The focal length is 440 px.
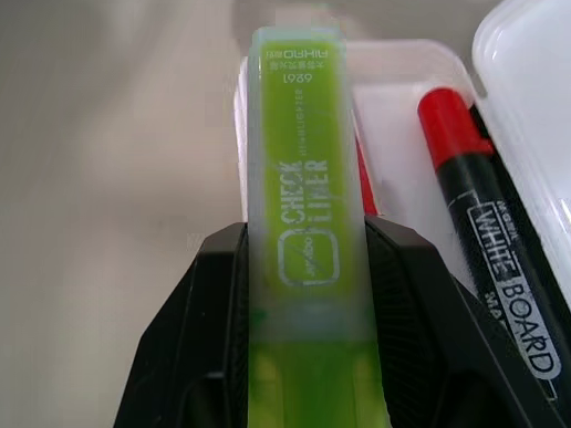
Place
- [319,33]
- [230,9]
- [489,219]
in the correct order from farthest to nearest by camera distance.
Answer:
1. [230,9]
2. [489,219]
3. [319,33]

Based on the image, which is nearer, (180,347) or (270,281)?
(180,347)

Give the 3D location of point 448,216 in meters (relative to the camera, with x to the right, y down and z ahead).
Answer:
(0.058, 0.001, 0.157)

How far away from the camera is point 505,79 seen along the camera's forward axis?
0.17 meters

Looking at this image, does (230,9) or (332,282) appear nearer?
(332,282)

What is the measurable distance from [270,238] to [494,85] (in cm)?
12.8

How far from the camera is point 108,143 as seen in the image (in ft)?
0.53

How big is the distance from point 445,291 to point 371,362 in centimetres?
2.2

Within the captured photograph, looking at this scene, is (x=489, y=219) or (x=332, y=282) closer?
(x=332, y=282)

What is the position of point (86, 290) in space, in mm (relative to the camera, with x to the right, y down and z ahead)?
(-63, 24, 137)

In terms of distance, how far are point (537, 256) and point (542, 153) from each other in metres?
0.04

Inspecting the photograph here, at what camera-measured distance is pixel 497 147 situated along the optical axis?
163 mm

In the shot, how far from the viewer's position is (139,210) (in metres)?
0.15

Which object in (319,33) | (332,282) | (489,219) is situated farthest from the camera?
(489,219)

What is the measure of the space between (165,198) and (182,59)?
0.07 metres

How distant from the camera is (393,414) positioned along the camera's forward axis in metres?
0.08

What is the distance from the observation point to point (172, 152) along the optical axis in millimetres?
161

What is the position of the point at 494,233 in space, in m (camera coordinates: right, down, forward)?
(0.067, 0.006, 0.143)

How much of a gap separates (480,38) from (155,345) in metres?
0.17

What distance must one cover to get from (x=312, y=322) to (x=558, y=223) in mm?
105

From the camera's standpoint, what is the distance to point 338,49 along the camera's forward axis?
0.363ft

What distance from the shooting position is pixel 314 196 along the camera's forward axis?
0.09 metres

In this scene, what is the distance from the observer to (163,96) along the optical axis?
173 millimetres
